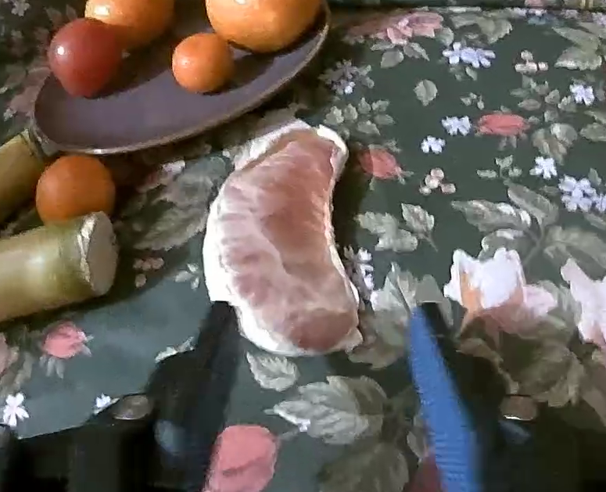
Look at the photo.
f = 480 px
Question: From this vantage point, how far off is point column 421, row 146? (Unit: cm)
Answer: Estimated at 20.7 cm.

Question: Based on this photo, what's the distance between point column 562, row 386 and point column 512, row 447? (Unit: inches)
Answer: 2.8 in or so.

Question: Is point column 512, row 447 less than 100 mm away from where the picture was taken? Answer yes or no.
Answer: Yes.

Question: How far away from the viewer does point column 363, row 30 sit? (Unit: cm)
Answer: Looks like 27.5 cm.

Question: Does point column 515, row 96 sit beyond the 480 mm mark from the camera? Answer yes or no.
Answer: No.

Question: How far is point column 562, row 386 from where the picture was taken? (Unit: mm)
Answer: 121 mm from the camera.

